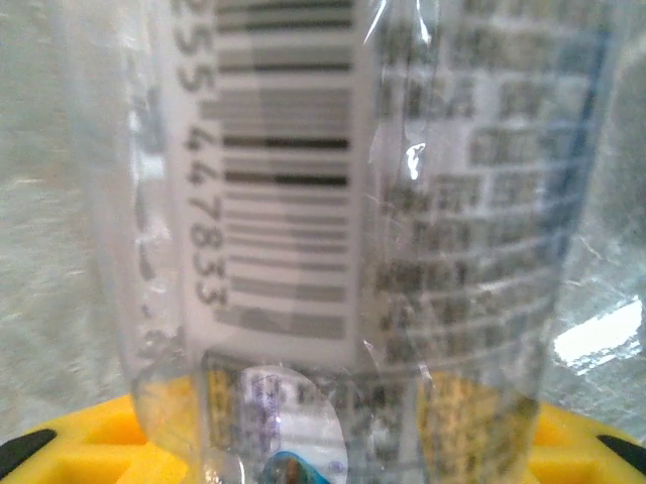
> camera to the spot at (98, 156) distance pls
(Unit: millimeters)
106 mm
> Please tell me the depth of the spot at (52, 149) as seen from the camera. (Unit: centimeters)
10.9 cm
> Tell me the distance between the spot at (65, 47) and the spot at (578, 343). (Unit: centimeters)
14.9 cm
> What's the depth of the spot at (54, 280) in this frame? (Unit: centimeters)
12.0 cm
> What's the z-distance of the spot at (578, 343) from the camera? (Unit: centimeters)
9.6 cm
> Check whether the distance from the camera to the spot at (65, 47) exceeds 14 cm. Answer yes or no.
no
